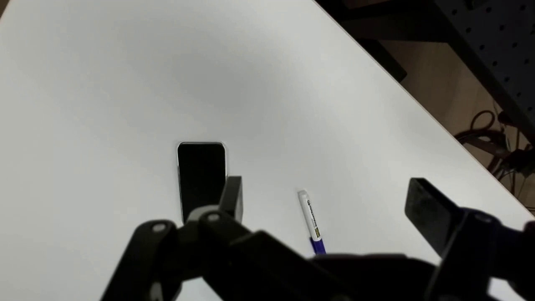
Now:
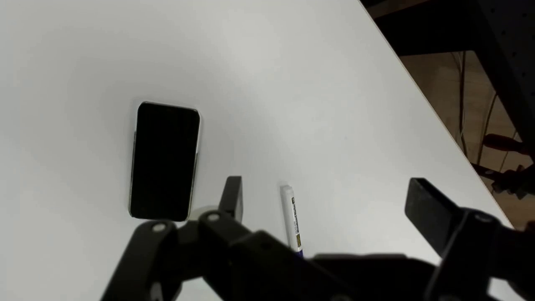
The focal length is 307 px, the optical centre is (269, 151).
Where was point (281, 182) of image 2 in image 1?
[298, 188]
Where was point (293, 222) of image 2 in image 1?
[311, 219]
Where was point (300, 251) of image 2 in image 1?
[319, 242]
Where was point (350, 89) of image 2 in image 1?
[347, 108]
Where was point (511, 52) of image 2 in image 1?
[491, 63]
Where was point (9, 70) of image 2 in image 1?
[83, 135]
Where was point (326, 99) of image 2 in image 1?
[327, 119]
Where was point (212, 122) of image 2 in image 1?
[235, 150]
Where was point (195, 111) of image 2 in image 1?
[220, 144]
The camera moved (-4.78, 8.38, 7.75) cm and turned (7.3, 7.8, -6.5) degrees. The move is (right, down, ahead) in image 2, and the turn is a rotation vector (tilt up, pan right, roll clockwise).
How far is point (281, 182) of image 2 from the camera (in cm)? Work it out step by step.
In image 1: (298, 188)
Lens distortion: small
With the camera's turn undone = (298, 188) rotated by (-7.3, -7.8, 6.5) degrees = (250, 229)
Disparity in y = 229 - 182 = 47 px
Pixels from centre = 229 - 151 = 78 px
Depth = (focal length * move down - pixels from centre * move ahead) / disparity = (307 * 8.38 - 78 * 7.75) / 47 = (2572.66 - 604.5) / 47 = 1968.16 / 47 = 41.9 cm
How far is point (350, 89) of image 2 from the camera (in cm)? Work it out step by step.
In image 1: (347, 108)
Lens distortion: small
With the camera's turn undone = (347, 108) rotated by (-7.3, -7.8, 6.5) degrees = (305, 154)
Disparity in y = 154 - 89 = 65 px
Pixels from centre = 154 - 151 = 3 px
Depth = (focal length * move down - pixels from centre * move ahead) / disparity = (307 * 8.38 - 3 * 7.75) / 65 = (2572.66 - 23.25) / 65 = 2549.41 / 65 = 39.2 cm
